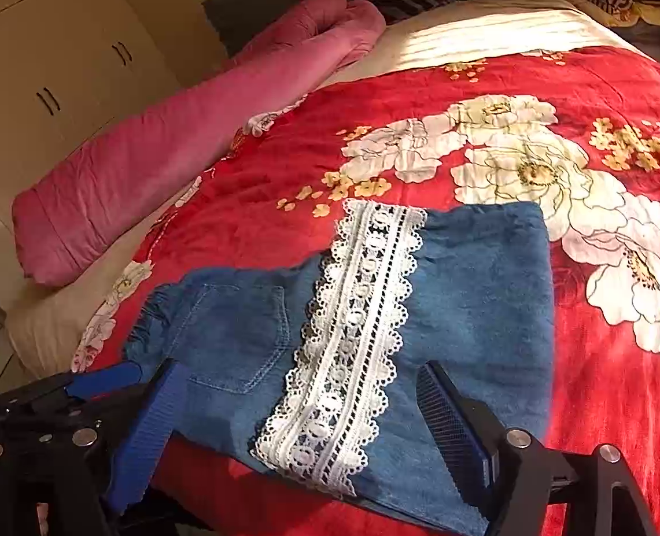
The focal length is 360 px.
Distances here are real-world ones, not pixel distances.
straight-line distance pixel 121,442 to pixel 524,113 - 47.8 cm.
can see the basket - No.
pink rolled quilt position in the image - 190,141
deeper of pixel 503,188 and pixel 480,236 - Pixel 503,188.
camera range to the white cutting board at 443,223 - No white cutting board in view.
